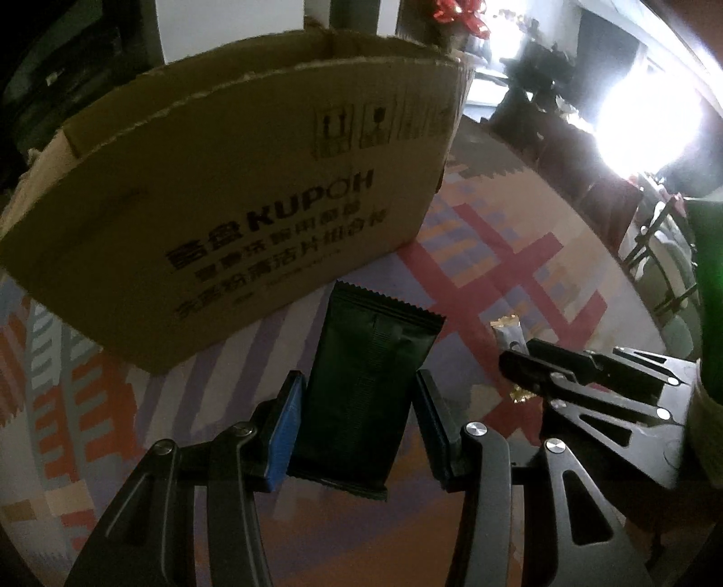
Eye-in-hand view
| point (538, 248) vs point (360, 359) closest | Point (360, 359) |
| point (359, 202) depth estimate | 13.9 centimeters |
| point (474, 228) z distance from camera | 24.2 centimeters |
